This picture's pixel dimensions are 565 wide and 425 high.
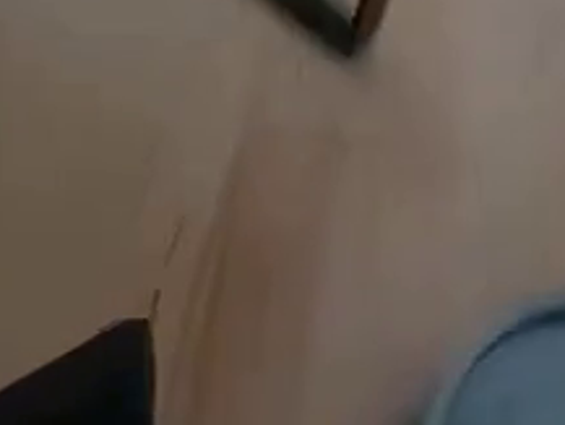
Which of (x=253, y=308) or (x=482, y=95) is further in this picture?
(x=482, y=95)

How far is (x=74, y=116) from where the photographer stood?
17.6cm

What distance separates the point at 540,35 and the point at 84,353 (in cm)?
14.5

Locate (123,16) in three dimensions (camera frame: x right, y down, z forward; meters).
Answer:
(-0.035, -0.043, 0.188)

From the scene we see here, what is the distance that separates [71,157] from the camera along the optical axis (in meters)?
0.172

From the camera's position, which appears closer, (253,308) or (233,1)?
(253,308)

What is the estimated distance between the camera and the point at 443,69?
19.1 cm

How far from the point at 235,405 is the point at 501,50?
0.338ft

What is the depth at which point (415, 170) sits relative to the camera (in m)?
0.178

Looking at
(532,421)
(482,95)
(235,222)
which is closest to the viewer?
(532,421)

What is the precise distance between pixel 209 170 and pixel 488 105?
64 millimetres

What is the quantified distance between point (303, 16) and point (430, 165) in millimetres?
46

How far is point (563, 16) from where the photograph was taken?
0.661ft

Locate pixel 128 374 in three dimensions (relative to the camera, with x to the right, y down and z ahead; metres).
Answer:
(-0.016, 0.017, 0.091)

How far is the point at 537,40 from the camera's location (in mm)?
198

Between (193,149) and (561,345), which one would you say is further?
(193,149)

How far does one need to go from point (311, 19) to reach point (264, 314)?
72mm

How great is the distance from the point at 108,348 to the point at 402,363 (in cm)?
7.7

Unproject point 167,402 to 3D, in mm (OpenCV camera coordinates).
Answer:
(-20, 34, 151)

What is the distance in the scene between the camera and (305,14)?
0.194 m

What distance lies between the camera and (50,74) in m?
0.180

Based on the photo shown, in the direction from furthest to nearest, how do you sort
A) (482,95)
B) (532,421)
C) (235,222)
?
(482,95) → (235,222) → (532,421)

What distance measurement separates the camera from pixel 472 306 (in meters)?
0.165
